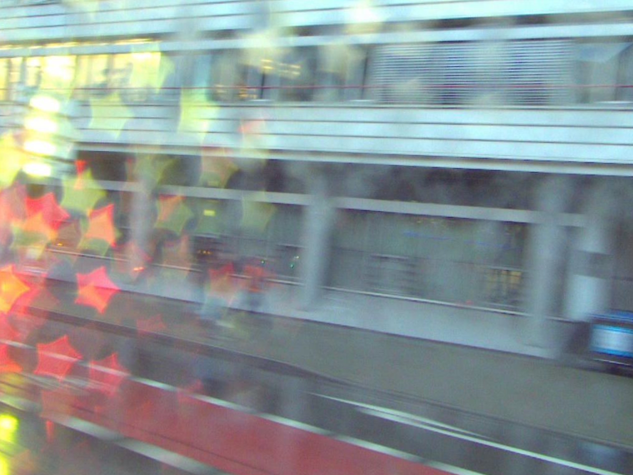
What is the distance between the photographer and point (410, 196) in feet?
55.2

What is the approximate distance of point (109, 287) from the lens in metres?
19.3

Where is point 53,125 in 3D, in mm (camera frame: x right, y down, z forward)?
(-7091, -2886, 16727)

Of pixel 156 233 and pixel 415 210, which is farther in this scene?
pixel 156 233

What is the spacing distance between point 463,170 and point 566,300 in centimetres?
401

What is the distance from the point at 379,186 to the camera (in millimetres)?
17157

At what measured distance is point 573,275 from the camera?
15.1 meters

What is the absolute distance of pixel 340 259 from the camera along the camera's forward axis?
690 inches

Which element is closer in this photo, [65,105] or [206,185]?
[65,105]

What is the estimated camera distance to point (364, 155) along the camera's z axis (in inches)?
635

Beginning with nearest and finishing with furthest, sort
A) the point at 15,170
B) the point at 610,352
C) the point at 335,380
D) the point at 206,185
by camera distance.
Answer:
the point at 335,380, the point at 610,352, the point at 15,170, the point at 206,185

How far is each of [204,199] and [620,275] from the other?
12.2 metres

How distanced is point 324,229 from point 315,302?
1.93 metres

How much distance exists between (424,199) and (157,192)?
8.53m

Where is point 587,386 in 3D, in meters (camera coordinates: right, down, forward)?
(5.21, 2.77, 11.82)

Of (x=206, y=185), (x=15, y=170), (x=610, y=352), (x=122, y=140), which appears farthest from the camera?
(x=206, y=185)

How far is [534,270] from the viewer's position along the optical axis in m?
14.7

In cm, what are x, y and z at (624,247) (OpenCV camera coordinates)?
(830, 27, 1680)

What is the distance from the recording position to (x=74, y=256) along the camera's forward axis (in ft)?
55.7

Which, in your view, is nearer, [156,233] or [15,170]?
[15,170]

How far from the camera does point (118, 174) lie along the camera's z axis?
17.4 meters

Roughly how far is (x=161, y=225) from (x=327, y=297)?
6.52 m

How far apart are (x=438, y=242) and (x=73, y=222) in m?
10.0
